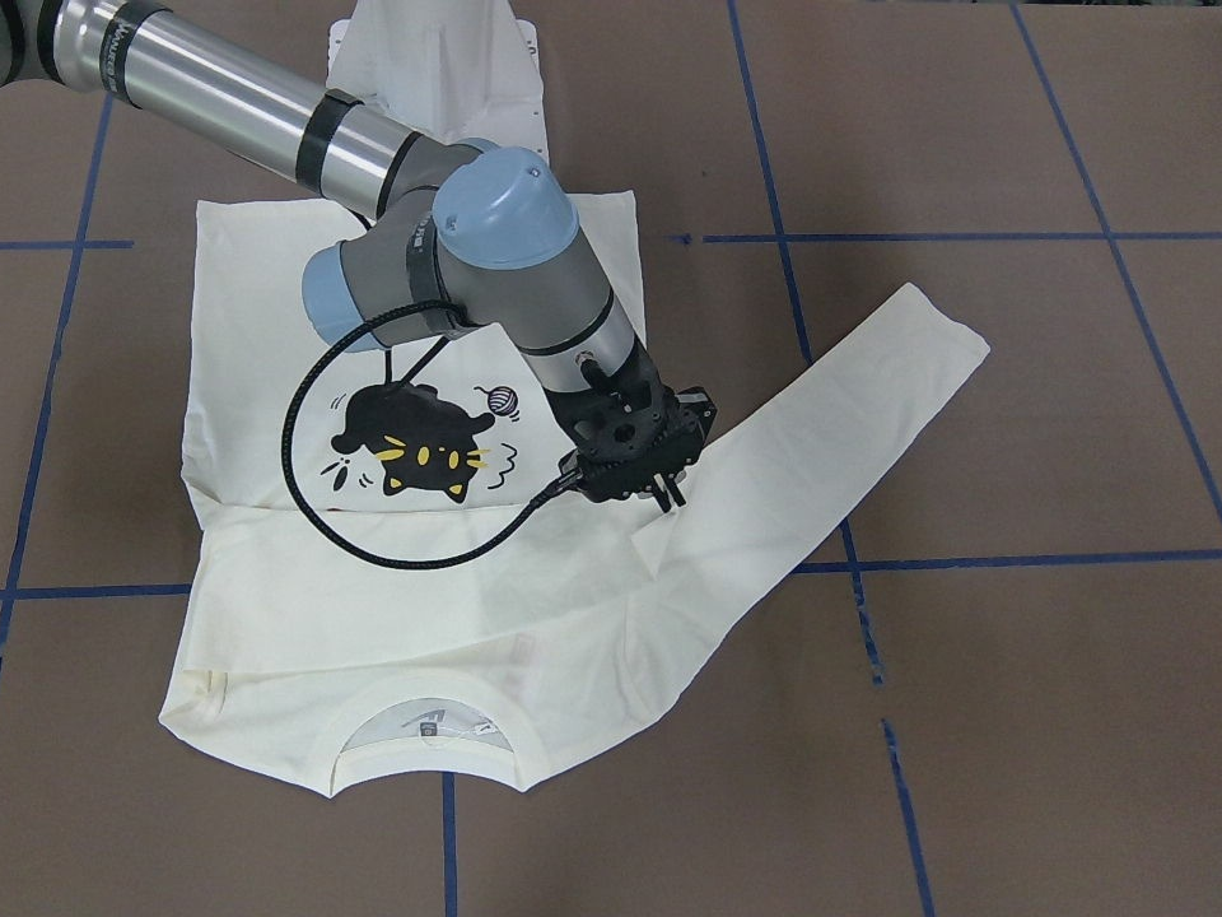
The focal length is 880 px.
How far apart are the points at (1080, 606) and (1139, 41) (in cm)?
85.0
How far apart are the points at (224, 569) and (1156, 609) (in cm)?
89.0
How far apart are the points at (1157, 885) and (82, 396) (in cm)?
108.7
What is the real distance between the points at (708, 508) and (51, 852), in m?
0.655
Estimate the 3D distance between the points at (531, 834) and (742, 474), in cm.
40.2
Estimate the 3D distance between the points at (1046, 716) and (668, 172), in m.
0.704
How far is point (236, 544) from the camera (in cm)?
81.5
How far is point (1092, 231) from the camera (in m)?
1.060
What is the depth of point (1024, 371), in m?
0.968
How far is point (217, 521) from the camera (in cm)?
82.9
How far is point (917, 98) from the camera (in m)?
1.129
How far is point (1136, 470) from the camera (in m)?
0.917
